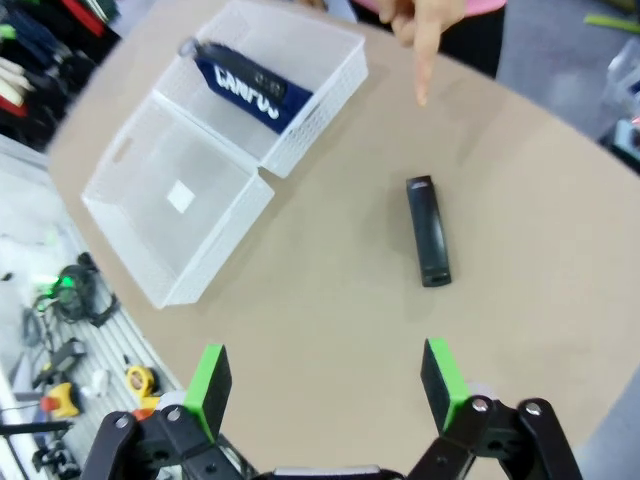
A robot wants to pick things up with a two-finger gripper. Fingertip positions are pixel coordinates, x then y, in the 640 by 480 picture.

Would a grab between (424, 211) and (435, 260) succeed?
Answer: No

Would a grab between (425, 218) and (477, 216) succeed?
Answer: No

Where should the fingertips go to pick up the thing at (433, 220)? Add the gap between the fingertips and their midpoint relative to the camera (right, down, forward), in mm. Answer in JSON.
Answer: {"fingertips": [[406, 237], [451, 230]], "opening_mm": 51, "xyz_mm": [121, -15, 392]}

